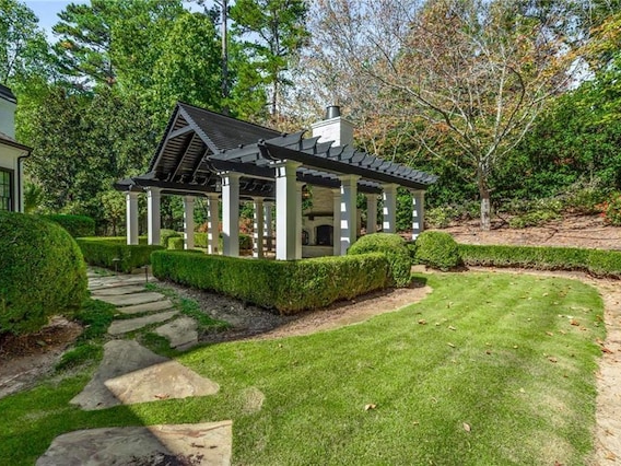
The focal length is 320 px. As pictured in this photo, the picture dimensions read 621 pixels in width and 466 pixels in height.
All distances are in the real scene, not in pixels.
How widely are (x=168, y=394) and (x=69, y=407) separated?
31.8 inches

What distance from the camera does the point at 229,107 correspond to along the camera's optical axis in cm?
2186

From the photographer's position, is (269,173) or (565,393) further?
(269,173)

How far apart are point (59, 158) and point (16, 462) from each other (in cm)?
2206

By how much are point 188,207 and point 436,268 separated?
31.2 ft

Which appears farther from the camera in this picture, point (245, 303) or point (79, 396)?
point (245, 303)

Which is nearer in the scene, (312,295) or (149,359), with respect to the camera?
(149,359)

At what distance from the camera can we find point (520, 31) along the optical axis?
41.5ft

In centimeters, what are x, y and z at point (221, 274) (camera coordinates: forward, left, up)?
(657, 182, -84)

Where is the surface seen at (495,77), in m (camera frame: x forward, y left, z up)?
(12.59, -7.11, 5.99)

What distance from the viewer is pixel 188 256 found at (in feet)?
24.9

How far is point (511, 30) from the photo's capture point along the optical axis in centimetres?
1326

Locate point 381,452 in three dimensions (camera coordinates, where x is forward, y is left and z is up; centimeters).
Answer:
(236, -51, -159)

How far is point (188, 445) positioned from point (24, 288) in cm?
294

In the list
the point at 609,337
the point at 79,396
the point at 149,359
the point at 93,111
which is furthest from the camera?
the point at 93,111

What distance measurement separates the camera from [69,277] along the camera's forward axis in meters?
4.25

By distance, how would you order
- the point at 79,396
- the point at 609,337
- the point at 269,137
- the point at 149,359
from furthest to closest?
the point at 269,137
the point at 609,337
the point at 149,359
the point at 79,396

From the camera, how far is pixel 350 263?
662 centimetres

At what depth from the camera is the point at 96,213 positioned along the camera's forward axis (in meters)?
19.1

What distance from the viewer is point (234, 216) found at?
806 centimetres

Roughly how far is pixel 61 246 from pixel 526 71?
15.9 m

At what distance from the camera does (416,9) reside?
13038 mm

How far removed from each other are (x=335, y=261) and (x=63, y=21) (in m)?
31.9
